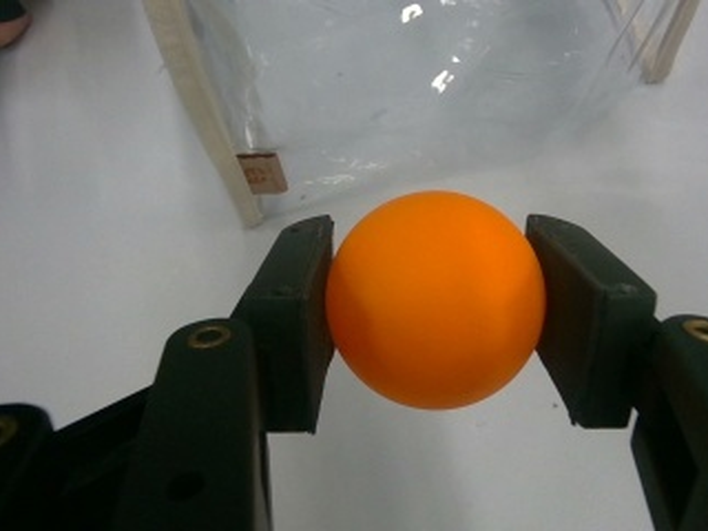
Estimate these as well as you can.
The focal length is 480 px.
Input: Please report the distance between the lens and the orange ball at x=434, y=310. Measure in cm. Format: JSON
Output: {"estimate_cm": 8.3}
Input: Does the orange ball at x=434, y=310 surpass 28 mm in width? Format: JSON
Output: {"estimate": true}
